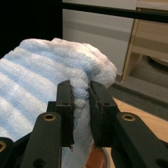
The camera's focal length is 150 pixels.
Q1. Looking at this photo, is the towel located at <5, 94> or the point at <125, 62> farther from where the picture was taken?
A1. Of the towel located at <5, 94> and the point at <125, 62>, the one farther from the camera is the point at <125, 62>.

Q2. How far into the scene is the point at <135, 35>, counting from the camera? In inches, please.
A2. Along the camera's viewing axis, the point at <135, 35> is 50.0 inches out.

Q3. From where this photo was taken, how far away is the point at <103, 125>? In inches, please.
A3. The camera is separated from the point at <103, 125> by 3.1 inches.

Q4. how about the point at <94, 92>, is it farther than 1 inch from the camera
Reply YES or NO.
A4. YES

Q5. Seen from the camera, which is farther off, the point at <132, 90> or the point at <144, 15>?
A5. Between the point at <132, 90> and the point at <144, 15>, the object deeper in the scene is the point at <132, 90>.

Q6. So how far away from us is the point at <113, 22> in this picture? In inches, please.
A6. The depth at the point at <113, 22> is 50.1 inches.

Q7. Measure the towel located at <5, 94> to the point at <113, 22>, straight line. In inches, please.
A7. The distance of the towel located at <5, 94> from the point at <113, 22> is about 50.9 inches.

